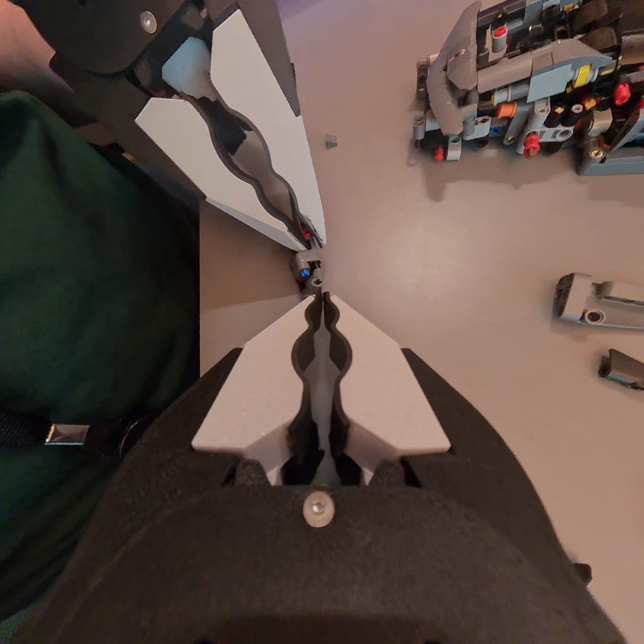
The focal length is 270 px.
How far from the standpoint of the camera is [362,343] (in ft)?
0.318

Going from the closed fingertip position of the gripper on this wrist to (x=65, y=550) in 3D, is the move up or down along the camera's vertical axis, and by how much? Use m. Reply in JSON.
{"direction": "down", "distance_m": 0.144}

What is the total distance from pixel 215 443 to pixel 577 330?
0.172m

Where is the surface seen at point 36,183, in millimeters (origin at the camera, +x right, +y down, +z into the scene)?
(-145, -70, 137)

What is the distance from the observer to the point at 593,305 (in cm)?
13.6

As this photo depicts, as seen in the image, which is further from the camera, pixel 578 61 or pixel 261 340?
pixel 578 61

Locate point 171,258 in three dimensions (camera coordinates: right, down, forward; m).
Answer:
(-0.108, -0.045, 0.194)

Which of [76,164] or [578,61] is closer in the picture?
[578,61]

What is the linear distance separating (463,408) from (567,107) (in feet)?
0.612

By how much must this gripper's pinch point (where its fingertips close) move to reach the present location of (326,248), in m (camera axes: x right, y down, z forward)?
(0.003, -0.035, 0.033)

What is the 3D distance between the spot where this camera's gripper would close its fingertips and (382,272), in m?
0.045

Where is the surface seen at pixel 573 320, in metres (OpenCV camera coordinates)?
(0.122, -0.001, 0.131)

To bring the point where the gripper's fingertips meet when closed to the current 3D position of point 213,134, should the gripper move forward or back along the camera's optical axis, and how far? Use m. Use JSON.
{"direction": "back", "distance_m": 0.026}

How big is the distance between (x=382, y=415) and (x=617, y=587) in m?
0.130

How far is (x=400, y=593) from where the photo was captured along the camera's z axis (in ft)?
0.132

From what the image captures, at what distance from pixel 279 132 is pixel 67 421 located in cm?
17.0

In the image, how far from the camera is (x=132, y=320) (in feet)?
0.517

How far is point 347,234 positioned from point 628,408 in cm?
16.8

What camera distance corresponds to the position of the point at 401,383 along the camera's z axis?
0.081m

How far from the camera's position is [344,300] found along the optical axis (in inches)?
6.72

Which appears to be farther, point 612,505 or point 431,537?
point 612,505

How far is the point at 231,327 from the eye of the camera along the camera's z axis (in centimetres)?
18.2

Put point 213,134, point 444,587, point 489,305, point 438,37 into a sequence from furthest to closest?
point 438,37, point 489,305, point 213,134, point 444,587

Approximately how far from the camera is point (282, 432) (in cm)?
6.7

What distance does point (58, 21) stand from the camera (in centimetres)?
10.2

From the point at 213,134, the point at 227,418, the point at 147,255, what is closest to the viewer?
the point at 227,418

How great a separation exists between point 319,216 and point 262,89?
0.060 metres
